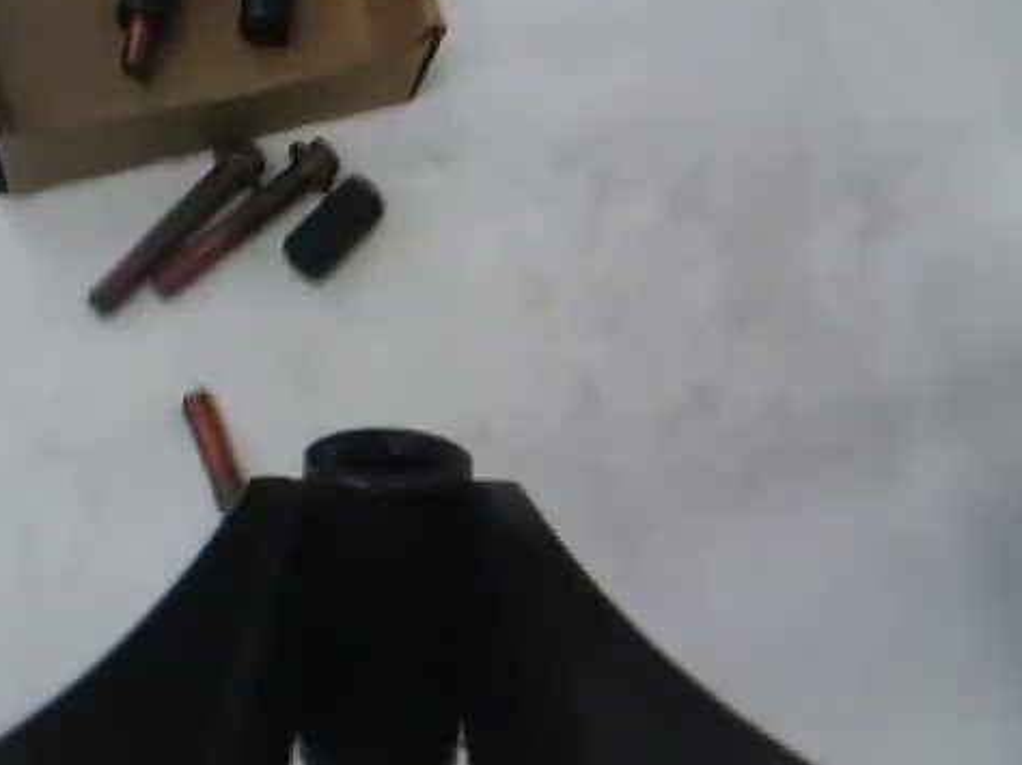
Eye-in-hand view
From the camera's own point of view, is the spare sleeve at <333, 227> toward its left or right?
left
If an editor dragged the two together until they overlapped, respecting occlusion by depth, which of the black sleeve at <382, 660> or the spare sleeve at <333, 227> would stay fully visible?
the black sleeve
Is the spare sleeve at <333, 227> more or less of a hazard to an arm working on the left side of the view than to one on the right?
more
